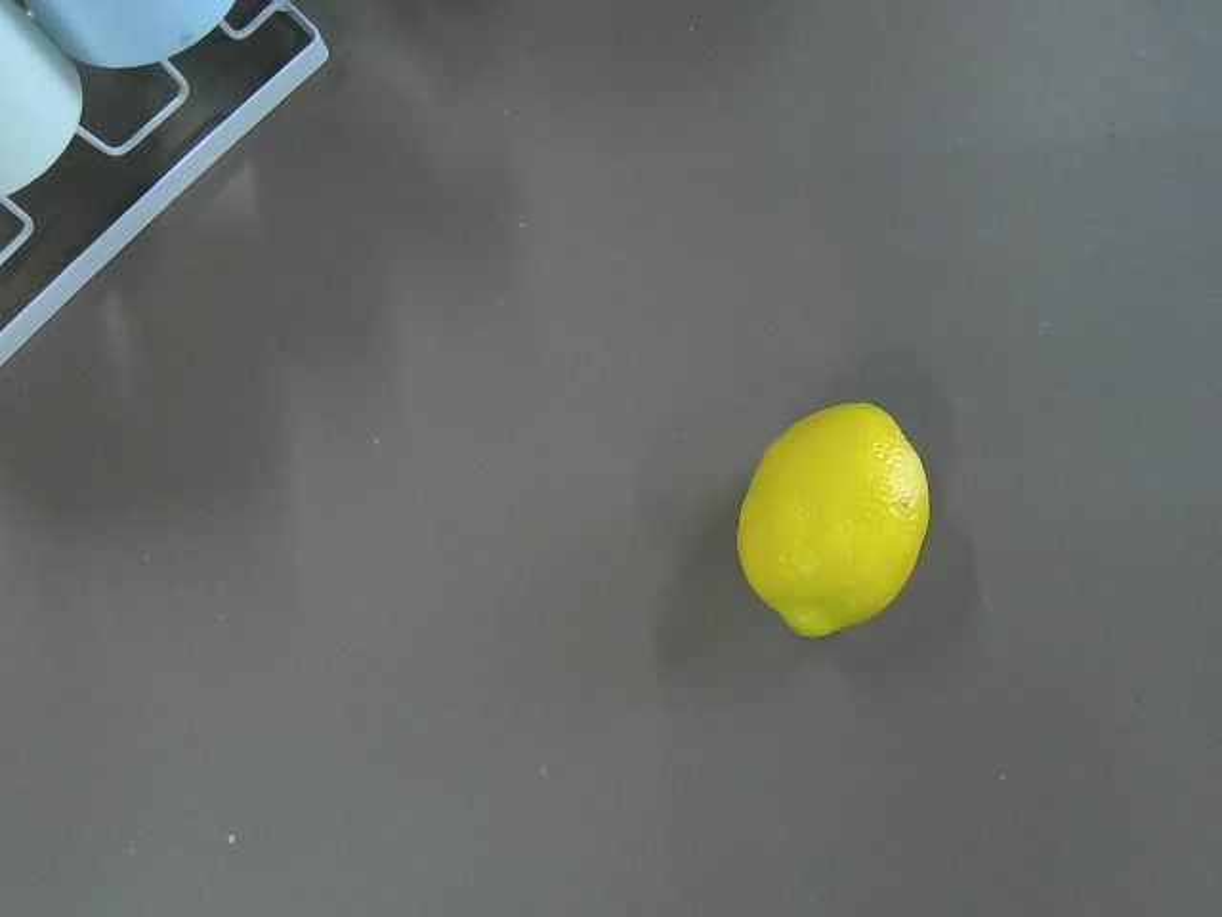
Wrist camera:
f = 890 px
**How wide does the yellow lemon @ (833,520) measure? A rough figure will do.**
That'd be about 3in.

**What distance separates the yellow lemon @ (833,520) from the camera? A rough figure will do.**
It's about 12in away.

